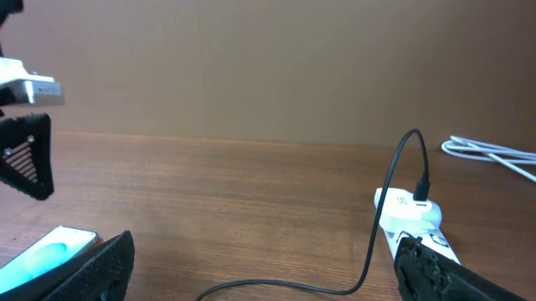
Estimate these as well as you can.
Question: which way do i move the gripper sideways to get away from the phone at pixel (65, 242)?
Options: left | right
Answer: right

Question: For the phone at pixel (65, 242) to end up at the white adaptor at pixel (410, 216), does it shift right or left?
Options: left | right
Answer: right

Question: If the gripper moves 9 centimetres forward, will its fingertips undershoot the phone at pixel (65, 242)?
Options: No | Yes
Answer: Yes

